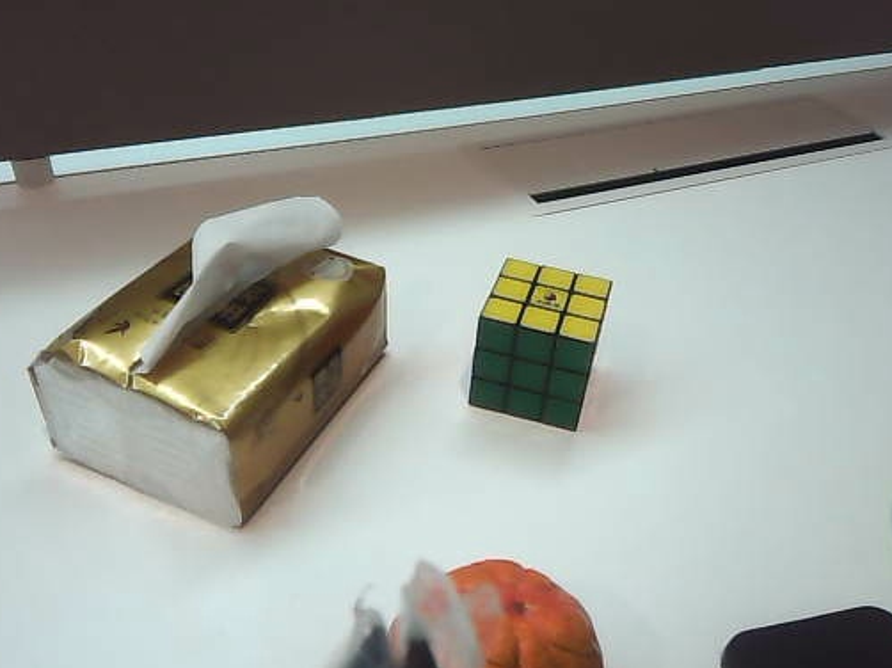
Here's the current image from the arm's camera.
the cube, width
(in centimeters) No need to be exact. Close to 6 cm.
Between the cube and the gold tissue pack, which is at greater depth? Farther: the cube
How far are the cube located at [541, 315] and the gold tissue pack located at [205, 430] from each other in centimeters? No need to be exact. About 16 cm, straight-line.
